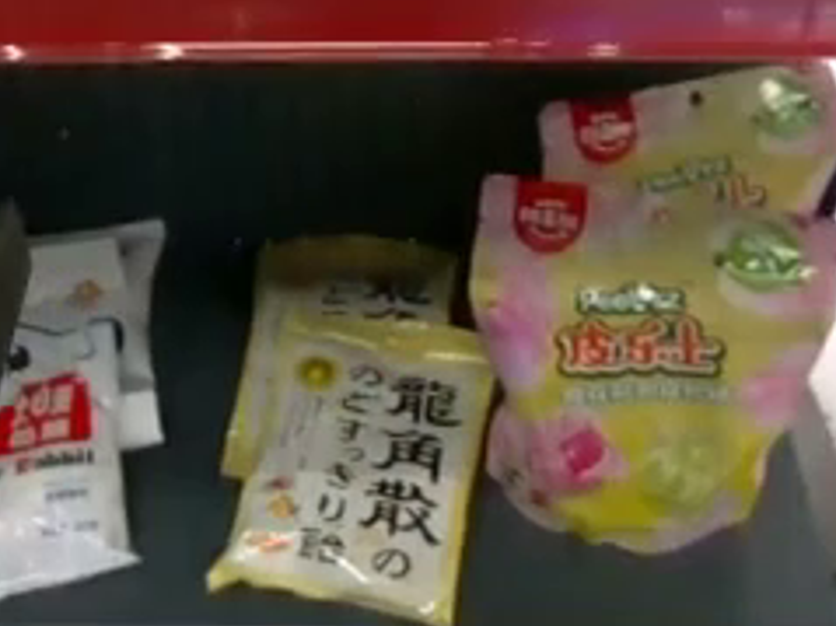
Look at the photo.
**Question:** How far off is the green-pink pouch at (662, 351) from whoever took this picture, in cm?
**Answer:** The depth is 56.7 cm.

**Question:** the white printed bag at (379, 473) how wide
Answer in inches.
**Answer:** I'd put it at 4.7 in.

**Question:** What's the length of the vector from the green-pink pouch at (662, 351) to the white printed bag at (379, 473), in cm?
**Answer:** That's roughly 17.7 cm.

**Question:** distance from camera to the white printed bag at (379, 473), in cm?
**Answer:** Roughly 64.8 cm from the viewpoint.

